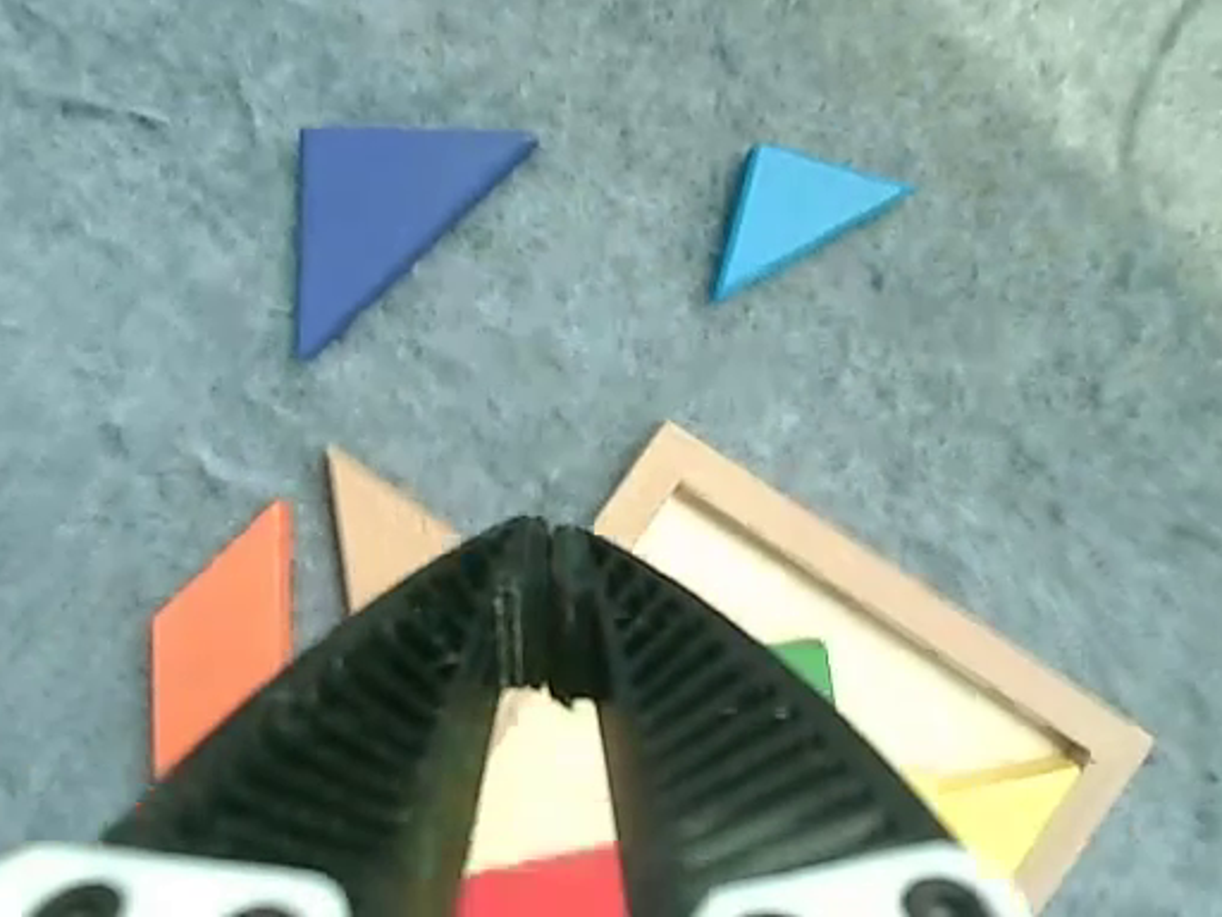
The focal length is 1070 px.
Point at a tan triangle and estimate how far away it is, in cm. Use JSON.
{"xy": [383, 524], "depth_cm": 21.3}
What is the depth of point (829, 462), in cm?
22.6
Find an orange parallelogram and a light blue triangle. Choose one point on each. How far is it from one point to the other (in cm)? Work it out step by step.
Orange parallelogram: at (218, 634), depth ≈ 21.1 cm
Light blue triangle: at (791, 213), depth ≈ 21.7 cm
Offset in the image plane ≈ 14.0 cm
Depth offset = 21.7 - 21.1 = 0.6 cm
Total distance = sqrt(offset in the image plane^2 + depth offset^2) = sqrt(14.0^2 + 0.6^2) = 14.0 cm
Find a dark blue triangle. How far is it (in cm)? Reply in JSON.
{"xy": [385, 213], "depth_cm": 21.4}
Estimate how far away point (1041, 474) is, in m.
0.228
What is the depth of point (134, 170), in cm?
22.1
